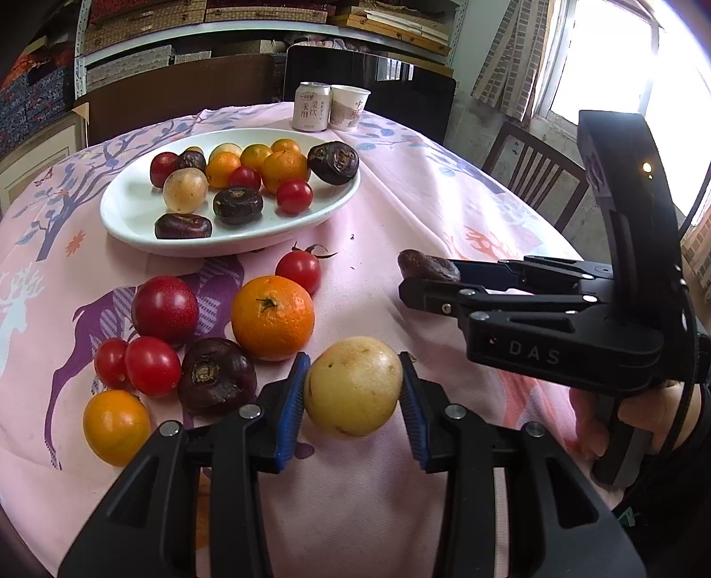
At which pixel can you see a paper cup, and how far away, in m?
(350, 107), 0.405 m

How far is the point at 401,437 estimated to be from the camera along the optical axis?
0.125m

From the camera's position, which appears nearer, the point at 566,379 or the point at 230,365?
the point at 566,379

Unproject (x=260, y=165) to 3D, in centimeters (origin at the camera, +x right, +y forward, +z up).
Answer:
(-8.8, 23.2, 12.2)

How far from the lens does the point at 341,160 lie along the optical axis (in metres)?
0.226

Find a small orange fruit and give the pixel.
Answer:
[117, 426]

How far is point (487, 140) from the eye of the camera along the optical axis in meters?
1.248

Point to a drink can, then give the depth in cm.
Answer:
(312,107), 38.5 cm

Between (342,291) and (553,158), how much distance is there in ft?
2.884

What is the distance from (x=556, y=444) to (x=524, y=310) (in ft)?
0.206

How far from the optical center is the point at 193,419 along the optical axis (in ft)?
0.365

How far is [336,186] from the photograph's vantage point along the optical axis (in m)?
0.246

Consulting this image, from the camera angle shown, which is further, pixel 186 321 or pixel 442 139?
pixel 442 139

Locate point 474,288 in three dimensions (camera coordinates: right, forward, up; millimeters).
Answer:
(62, 127, 2)

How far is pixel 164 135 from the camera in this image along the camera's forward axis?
35.1 cm

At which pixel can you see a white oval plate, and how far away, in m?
[129,214], 0.181 m

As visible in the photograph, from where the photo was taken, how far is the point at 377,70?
204.9cm

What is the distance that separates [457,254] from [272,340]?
0.181m

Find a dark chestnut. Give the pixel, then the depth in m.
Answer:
[216, 376], 0.112 m

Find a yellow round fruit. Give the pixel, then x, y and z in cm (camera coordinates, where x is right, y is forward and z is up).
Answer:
[353, 386], at (0.1, 8.9, -3.1)

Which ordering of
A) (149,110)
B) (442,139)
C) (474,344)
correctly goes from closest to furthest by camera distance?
(474,344), (149,110), (442,139)

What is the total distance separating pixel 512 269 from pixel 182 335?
0.660 feet

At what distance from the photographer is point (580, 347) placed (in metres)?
0.066
